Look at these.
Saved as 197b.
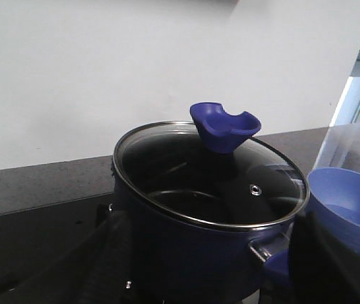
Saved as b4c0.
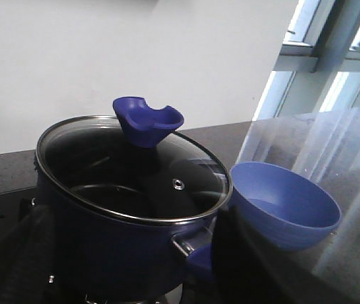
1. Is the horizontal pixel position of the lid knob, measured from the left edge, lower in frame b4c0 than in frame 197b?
yes
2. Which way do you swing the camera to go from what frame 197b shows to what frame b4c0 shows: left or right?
right
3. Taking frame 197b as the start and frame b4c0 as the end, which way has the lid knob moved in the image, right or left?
left
